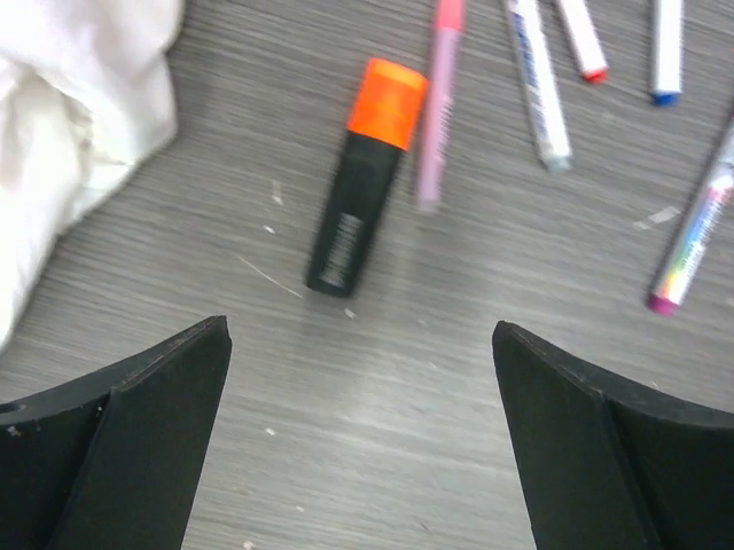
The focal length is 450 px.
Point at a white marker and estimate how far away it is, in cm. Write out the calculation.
Position in the image: (544, 103)
Endpoints: (525, 87), (554, 81)
Size in the image = √((554 - 525)² + (87 - 81)²) = 30 px
True size ≈ 1.3 cm
Depth = focal length × true size / size in the image = 450 × 1.3 / 30 = 19.5 cm
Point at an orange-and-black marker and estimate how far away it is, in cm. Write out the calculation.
Position in the image: (385, 111)
Endpoints: (330, 293), (400, 65)
Size in the image = √((400 - 330)² + (293 - 65)²) = 239 px
True size ≈ 10.4 cm
Depth = focal length × true size / size in the image = 450 × 10.4 / 239 = 19.6 cm
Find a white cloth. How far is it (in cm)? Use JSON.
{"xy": [87, 103], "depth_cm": 16.3}
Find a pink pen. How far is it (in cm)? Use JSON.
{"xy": [437, 88], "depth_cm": 19.8}
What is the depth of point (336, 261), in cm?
20.3
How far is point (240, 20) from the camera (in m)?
0.199
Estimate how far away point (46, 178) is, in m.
0.183
